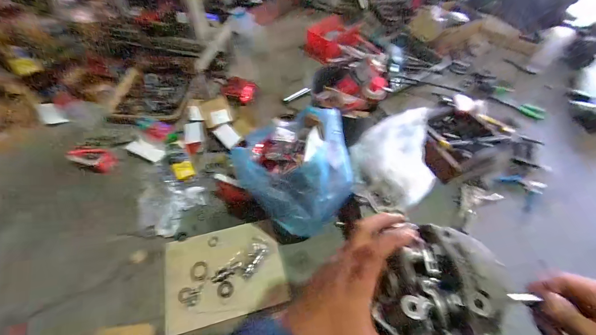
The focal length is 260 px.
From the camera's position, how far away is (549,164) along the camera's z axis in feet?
4.495

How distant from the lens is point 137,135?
93.4cm

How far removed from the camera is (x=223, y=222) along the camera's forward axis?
2.626 ft

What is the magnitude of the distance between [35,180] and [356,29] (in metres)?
1.429

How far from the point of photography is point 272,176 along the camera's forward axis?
62.4cm

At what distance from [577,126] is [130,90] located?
6.363ft

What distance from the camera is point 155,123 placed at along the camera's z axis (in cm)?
88.8

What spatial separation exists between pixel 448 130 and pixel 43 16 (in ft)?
5.119

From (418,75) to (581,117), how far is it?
0.722m

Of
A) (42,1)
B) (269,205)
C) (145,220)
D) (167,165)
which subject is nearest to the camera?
(269,205)

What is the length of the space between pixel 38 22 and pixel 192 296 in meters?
1.138

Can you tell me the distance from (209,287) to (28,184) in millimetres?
800

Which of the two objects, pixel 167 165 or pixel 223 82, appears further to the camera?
pixel 223 82

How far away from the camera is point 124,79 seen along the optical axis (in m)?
1.056

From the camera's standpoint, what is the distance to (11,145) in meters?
0.908

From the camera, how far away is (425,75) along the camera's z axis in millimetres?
1196

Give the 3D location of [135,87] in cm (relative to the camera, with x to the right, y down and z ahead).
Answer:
(-64.9, -32.0, 105.3)

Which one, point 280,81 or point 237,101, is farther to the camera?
point 280,81

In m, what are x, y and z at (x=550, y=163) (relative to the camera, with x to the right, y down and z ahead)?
(1.306, -0.022, 1.367)

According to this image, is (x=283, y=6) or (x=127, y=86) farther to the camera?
(x=283, y=6)

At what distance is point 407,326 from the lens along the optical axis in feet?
0.821

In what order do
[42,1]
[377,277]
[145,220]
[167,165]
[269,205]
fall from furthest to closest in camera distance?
[42,1] > [167,165] > [145,220] > [269,205] > [377,277]

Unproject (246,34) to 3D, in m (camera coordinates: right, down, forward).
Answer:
(-0.236, -0.613, 1.222)
